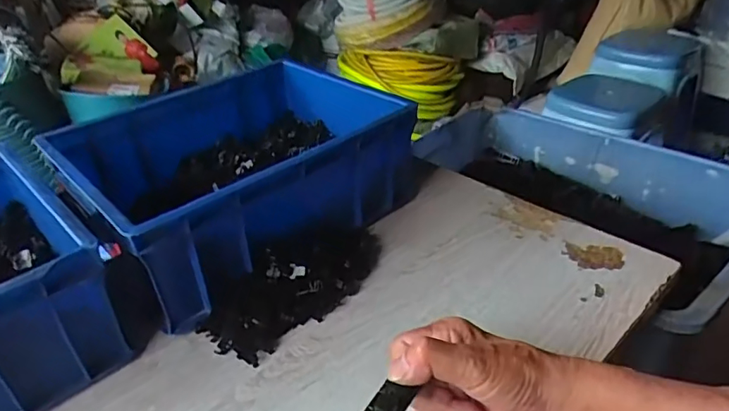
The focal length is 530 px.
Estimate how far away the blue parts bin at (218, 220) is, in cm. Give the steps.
Opposite edges: (142, 261), (413, 103)
Physical size ≈ 36.5 cm
Size in the image = √((413 − 142)² + (261 − 103)²) = 314 px
Depth = focal length × physical size ÷ size in the image = 530 × 36.5 ÷ 314 = 61.6 cm
